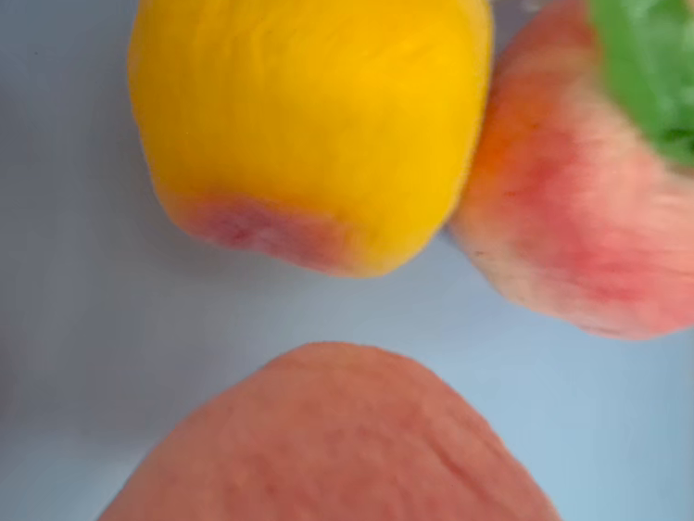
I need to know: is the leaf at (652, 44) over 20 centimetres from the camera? Nope.
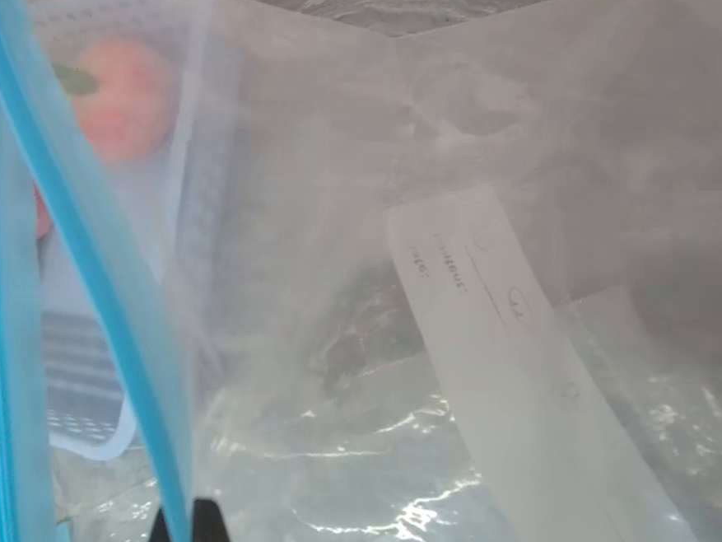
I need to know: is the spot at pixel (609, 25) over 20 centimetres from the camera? Yep.
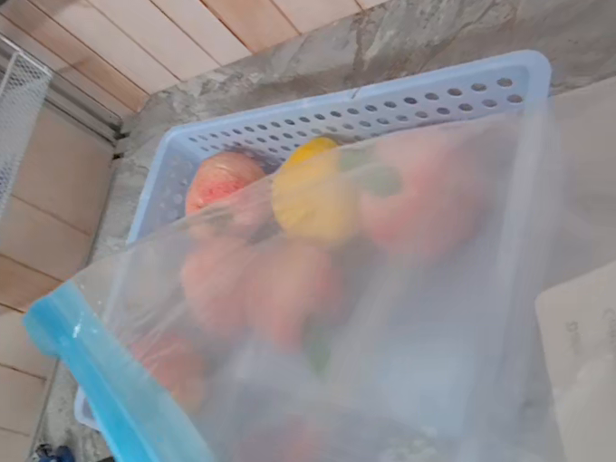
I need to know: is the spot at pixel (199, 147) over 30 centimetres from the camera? Yep.
